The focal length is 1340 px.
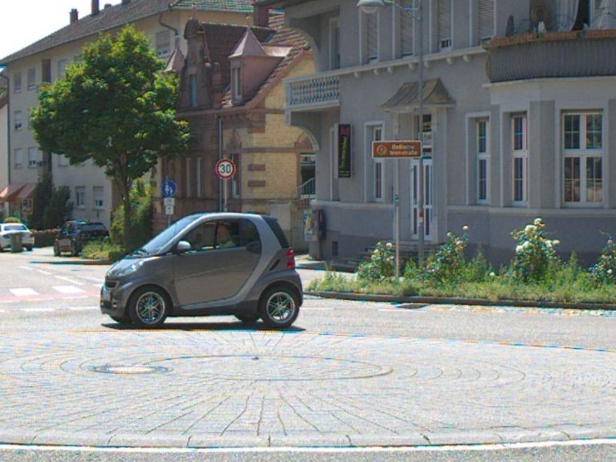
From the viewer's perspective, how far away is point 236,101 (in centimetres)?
5344

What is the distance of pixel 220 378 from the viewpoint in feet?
38.8

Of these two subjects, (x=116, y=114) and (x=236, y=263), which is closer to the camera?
(x=236, y=263)

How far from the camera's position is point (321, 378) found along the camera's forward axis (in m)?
12.0

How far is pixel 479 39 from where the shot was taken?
3539 cm

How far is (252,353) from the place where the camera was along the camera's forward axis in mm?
14436

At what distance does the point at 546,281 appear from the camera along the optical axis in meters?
24.3

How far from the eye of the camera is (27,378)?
37.8ft

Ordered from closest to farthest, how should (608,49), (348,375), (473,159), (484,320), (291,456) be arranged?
(291,456) < (348,375) < (484,320) < (608,49) < (473,159)

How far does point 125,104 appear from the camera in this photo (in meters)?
53.2

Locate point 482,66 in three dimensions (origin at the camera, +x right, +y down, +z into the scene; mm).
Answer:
(4561, -4100, 34984)

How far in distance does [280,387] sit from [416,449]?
3.26 m

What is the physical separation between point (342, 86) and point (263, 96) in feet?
33.2

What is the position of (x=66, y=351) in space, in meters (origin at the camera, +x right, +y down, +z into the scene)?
(-2.60, 1.23, 14.48)

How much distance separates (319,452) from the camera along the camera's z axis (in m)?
7.86

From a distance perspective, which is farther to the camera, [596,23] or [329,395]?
[596,23]

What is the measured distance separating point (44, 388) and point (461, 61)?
26173 mm

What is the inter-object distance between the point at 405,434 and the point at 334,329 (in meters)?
10.4

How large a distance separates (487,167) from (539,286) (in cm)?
1181

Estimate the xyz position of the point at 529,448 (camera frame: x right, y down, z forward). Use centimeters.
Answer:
(134, 125, 811)

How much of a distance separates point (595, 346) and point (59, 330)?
23.0ft

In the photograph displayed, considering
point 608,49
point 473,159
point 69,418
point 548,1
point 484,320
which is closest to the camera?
point 69,418

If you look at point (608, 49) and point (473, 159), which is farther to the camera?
point (473, 159)
